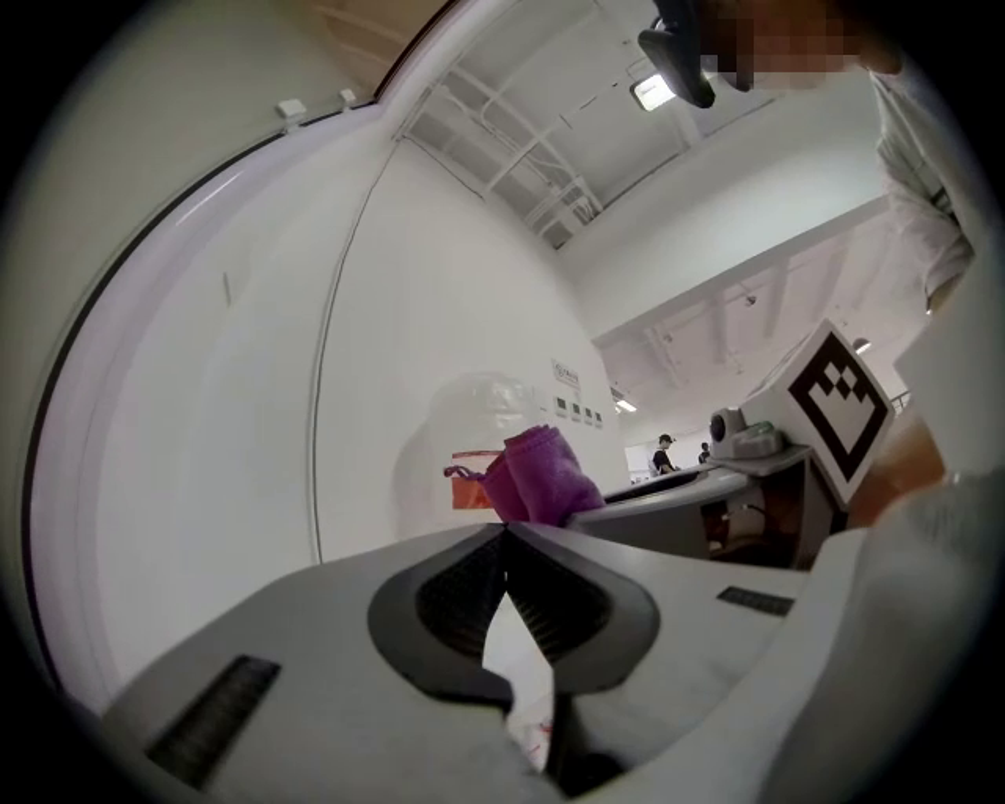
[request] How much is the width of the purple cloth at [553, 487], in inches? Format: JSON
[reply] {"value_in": 1.6}
